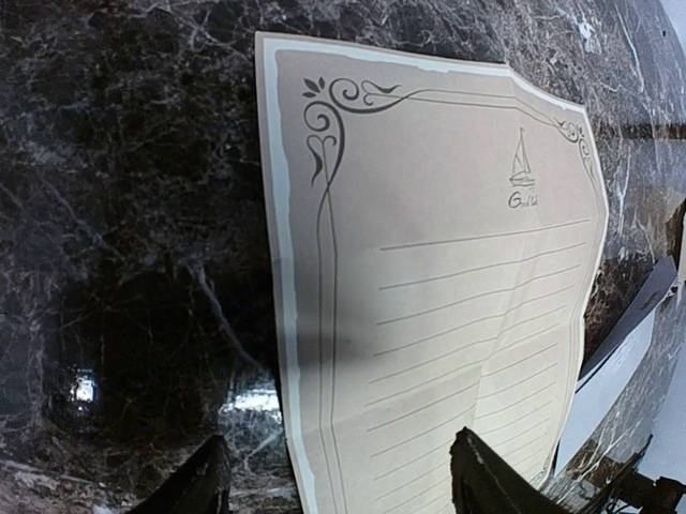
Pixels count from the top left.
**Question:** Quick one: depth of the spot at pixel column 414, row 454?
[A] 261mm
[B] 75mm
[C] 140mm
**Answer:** C

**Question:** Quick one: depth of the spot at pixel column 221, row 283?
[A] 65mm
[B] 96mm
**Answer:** B

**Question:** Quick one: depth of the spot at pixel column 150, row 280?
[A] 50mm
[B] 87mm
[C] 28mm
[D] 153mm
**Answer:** B

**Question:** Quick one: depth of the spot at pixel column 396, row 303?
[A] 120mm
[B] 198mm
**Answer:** A

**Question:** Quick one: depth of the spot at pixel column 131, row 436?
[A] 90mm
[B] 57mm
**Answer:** A

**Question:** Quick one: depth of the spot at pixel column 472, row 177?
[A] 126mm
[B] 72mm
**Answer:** A

